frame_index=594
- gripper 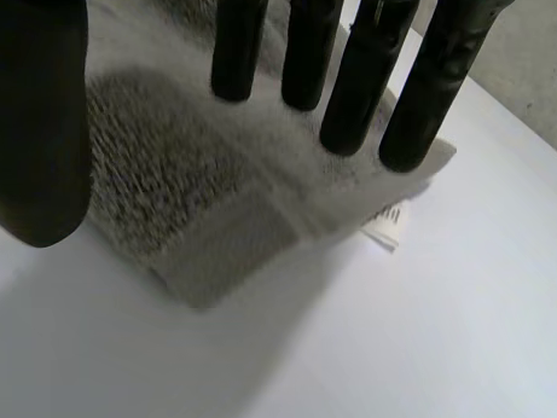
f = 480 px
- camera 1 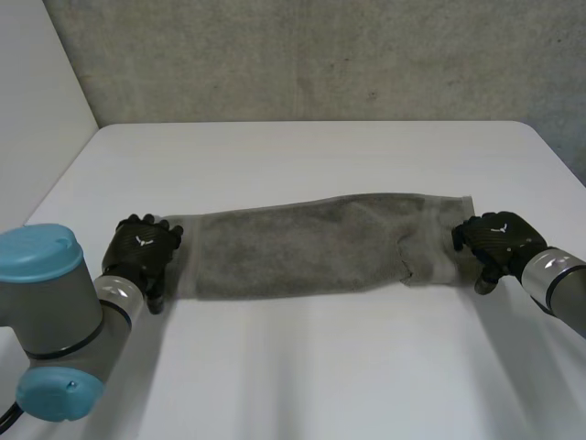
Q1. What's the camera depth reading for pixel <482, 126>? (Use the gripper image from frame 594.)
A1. Roughly 532 mm.

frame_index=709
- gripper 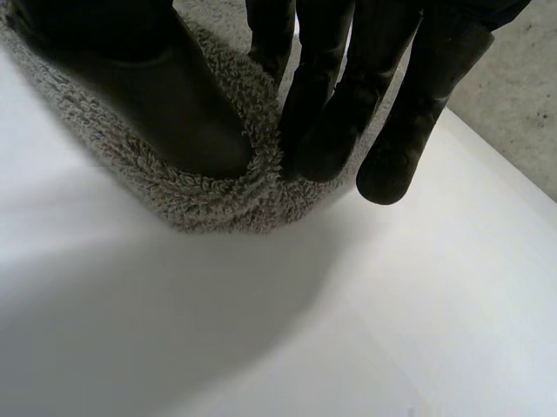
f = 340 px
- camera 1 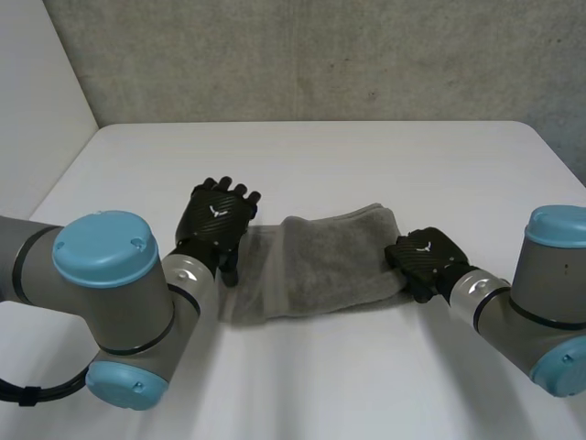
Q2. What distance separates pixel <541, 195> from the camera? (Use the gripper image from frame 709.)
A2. Roughly 498 mm.

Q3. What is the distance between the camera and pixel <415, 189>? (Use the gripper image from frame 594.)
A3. Roughly 404 mm.

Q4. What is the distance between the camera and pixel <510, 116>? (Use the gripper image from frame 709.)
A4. Roughly 540 mm.

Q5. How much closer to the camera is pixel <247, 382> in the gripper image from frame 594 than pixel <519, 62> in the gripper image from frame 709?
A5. 268 mm.

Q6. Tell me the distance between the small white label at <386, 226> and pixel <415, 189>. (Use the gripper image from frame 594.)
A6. Roughly 59 mm.

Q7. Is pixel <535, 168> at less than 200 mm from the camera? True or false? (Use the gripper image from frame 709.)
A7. False.

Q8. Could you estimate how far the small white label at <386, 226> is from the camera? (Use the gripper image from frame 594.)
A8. Roughly 365 mm.

